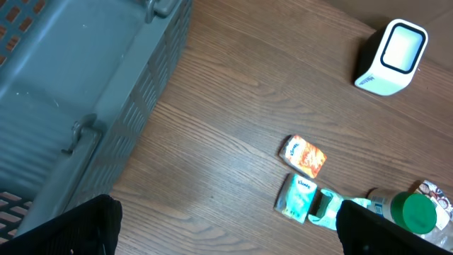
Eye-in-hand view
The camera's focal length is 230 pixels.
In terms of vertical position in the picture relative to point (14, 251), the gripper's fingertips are further up.
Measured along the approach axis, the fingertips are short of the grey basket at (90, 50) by 34 cm.
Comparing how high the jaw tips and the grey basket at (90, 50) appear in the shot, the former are lower.
